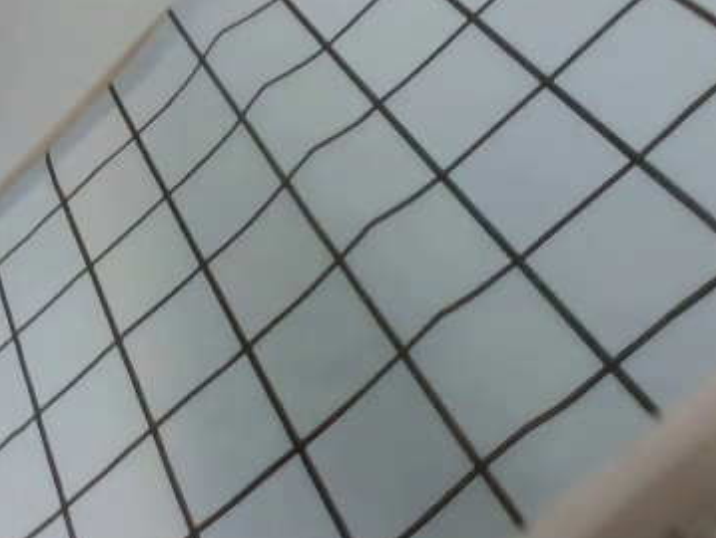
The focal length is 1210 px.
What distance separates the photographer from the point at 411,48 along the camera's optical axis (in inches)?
16.22

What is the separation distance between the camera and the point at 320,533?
323 mm

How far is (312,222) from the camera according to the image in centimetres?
39.5

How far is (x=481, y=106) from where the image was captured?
37.6 centimetres

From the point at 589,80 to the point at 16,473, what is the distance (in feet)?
0.766

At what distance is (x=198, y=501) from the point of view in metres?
0.357

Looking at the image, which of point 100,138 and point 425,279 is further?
point 100,138

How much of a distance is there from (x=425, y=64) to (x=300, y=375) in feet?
0.375

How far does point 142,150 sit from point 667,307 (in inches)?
9.90

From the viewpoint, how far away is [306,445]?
34.4 centimetres

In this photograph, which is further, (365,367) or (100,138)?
(100,138)

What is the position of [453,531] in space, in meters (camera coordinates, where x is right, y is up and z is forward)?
(0.024, -0.065, 0.298)

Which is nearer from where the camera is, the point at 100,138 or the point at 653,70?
the point at 653,70

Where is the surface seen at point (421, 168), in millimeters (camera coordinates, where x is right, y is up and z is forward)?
(20, 31, 377)

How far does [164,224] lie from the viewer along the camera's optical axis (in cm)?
44.7

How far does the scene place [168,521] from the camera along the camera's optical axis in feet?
1.180

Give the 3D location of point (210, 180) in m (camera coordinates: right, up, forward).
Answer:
(-0.054, 0.032, 0.444)

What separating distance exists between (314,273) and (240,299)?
3.0cm

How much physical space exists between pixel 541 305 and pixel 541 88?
0.076 m

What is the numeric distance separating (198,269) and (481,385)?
0.451ft

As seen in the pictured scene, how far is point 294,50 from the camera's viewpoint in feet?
1.491
